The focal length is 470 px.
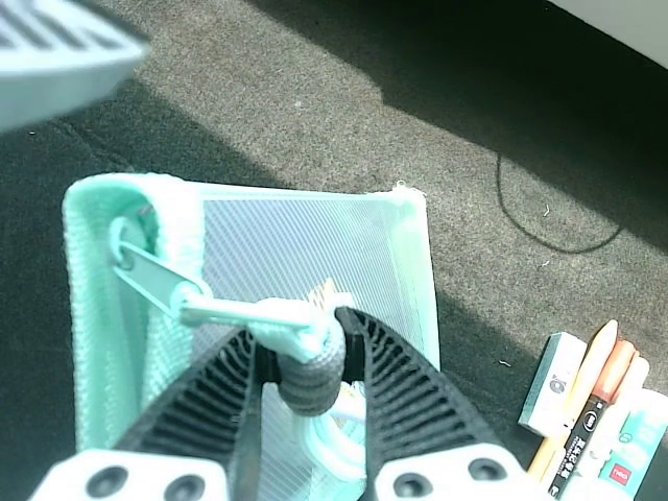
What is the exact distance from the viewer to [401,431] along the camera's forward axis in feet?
0.28

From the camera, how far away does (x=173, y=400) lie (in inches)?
3.66

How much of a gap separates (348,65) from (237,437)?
1.005ft

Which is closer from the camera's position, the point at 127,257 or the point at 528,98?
the point at 127,257

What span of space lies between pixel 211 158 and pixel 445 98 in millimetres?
170

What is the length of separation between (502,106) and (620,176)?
0.09m

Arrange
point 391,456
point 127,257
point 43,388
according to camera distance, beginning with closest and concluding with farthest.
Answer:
point 391,456
point 127,257
point 43,388

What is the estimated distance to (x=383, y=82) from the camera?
13.45 inches

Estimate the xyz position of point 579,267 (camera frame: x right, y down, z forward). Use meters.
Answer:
(0.164, 0.016, 0.311)

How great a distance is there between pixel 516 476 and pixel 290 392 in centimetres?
6.2

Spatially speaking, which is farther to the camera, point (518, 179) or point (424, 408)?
point (518, 179)

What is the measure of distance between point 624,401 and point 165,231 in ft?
0.94

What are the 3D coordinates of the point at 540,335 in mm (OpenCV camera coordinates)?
(132, 58, 296)

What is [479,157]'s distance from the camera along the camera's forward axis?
12.96 inches

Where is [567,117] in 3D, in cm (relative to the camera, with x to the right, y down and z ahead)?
(17.0, -8.9, 34.0)

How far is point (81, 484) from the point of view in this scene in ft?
0.23

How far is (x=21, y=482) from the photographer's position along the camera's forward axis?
0.838 ft

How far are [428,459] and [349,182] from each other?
255 mm

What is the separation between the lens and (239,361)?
0.355 ft

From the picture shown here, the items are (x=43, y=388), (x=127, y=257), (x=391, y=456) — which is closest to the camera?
(x=391, y=456)

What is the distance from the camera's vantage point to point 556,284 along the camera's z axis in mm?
307

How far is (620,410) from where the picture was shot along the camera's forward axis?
0.28 meters

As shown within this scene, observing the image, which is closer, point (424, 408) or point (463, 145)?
point (424, 408)
